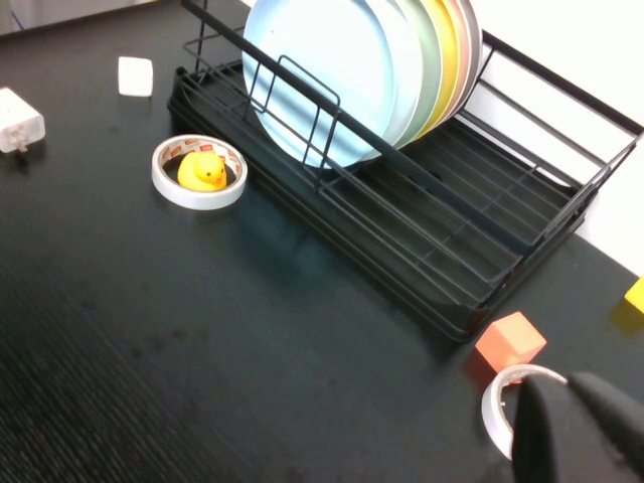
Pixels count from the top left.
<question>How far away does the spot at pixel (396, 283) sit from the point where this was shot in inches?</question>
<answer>22.3 in</answer>
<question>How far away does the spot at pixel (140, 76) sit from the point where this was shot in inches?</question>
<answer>26.8 in</answer>
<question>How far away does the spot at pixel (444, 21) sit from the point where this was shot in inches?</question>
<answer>22.7 in</answer>
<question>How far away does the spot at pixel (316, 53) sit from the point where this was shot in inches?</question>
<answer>23.3 in</answer>
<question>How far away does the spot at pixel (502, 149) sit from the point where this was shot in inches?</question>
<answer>30.1 in</answer>
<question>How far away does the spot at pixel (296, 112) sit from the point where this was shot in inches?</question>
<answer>25.0 in</answer>
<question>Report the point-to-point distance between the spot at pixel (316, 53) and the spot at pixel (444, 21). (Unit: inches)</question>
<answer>4.8 in</answer>
